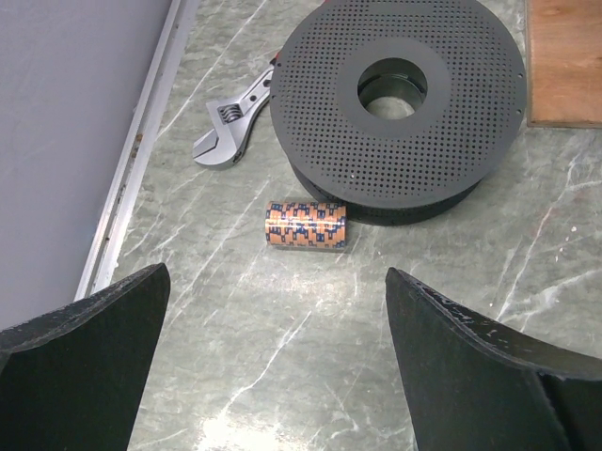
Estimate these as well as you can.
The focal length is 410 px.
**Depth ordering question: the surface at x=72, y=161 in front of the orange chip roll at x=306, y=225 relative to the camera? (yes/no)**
no

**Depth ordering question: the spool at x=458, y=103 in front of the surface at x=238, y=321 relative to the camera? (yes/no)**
yes

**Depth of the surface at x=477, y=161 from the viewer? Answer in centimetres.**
30.2 cm

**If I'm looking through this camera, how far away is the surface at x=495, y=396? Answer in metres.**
0.070 m

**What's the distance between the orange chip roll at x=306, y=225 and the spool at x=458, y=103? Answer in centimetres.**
15.2 cm

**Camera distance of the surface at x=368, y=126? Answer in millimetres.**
321 mm

